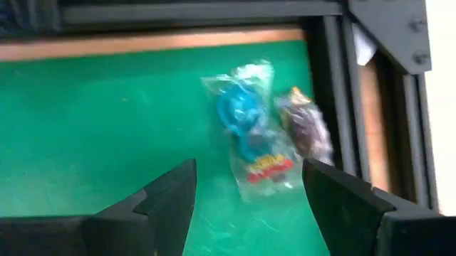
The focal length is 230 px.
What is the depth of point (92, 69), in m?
0.114
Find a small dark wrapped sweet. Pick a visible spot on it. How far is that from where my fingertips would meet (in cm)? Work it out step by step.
Where the fingertips would meet: pixel (254, 167), depth ≈ 10.9 cm
Small dark wrapped sweet: pixel (305, 127), depth ≈ 13.5 cm
Forward = object depth − fingertip depth = 13.5 − 10.9 = 2.6 cm
Right of the fingertips ≈ 3.2 cm
Down from the fingertips ≈ -1.9 cm
Distance = √(forward² + right² + down²) = √(2.6² + 3.2² + (-1.9)²) = 4.5 cm
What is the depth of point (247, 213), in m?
0.137
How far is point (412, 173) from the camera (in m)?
0.157
